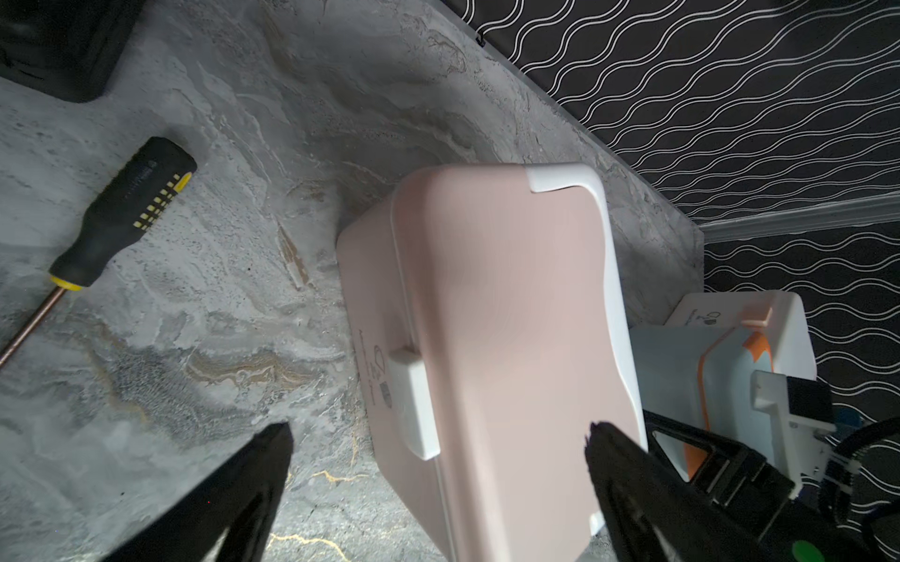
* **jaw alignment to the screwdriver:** left: 0.182m, up: 0.034m
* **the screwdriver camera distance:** 0.181m
